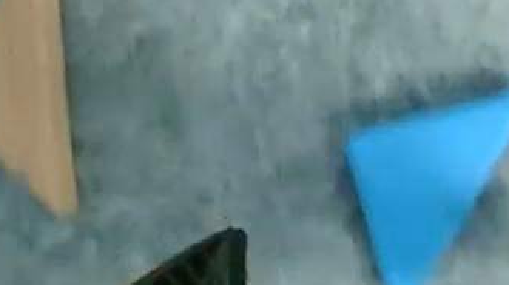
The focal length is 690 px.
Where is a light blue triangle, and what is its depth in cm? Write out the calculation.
Position in the image: (432, 176)
Edges: (347, 141), (469, 212)
Span in pixels = √((469 - 347)² + (212 - 141)²) = 141 px
Actual span ≈ 2.5 cm
Depth = focal length × actual span / span in pixels = 690 × 2.5 / 141 = 12.2 cm
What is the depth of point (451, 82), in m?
0.130
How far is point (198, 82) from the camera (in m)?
0.137
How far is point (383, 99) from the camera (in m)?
0.132
